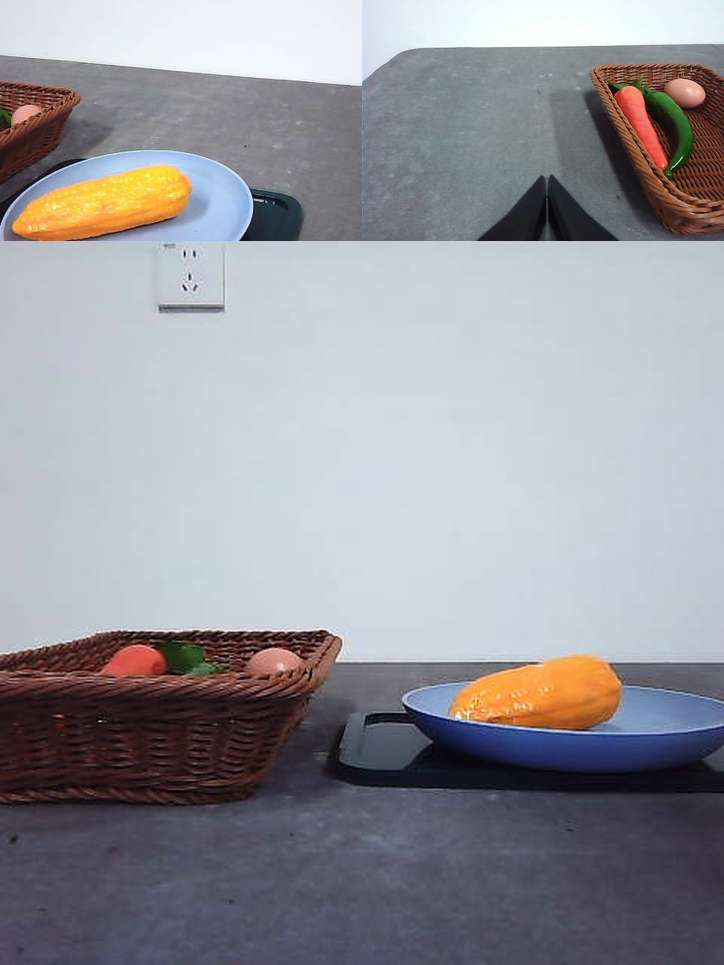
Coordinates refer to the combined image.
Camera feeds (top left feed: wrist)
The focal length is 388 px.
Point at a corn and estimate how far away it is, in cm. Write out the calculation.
Location: (103, 201)
Edge pixels: (94, 179), (108, 233)
Apparent size = sqrt((108 - 94)^2 + (233 - 179)^2) = 56 px
Actual size: about 4.6 cm
Distance from the camera = focal length * actual size / apparent size = 388 * 4.6 / 56 = 31.9 cm
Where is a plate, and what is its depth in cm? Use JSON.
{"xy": [212, 219], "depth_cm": 34.2}
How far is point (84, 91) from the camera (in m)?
0.65
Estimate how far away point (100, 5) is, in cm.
72.1
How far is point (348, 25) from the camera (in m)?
0.63
